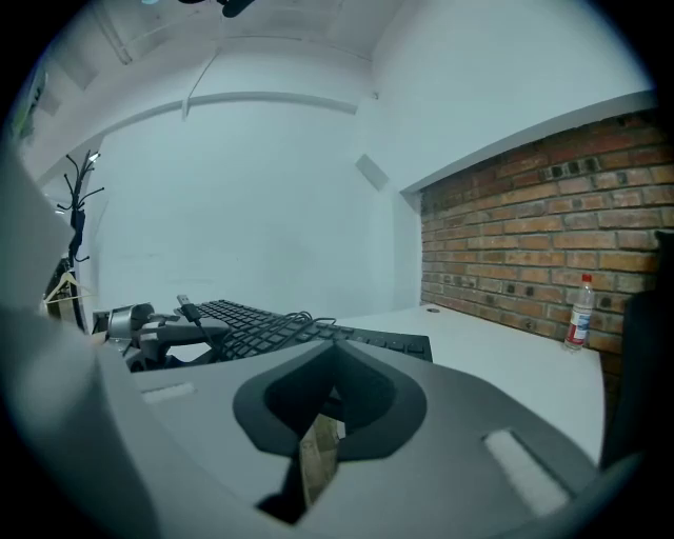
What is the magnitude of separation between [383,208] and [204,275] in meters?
1.068

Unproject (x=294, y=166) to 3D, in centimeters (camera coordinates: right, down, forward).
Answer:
(-23.7, -55.9, 78.3)

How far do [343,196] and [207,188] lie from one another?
750 millimetres

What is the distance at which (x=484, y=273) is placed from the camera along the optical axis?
531 millimetres

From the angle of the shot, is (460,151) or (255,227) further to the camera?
(255,227)

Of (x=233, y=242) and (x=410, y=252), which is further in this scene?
(x=410, y=252)

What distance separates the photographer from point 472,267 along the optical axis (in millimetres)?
593

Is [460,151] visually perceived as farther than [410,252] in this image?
No

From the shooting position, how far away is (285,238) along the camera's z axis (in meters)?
0.791

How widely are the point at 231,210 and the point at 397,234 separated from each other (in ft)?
3.063

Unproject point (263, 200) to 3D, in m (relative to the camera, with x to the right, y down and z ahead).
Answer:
(-0.384, -0.350, 0.755)

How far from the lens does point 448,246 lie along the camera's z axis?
2.390 feet

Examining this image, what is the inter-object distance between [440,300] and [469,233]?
380mm

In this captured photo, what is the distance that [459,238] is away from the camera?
65.7 centimetres

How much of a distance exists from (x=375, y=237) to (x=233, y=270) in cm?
79.8

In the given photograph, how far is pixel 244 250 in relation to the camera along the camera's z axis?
0.739 metres

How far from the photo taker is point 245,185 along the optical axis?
2.357 ft

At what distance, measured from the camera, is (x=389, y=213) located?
919 millimetres

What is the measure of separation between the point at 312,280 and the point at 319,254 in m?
0.145

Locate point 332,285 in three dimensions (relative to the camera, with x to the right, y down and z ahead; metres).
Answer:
(-0.026, 0.101, 0.857)

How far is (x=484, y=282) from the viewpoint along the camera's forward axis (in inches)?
20.88
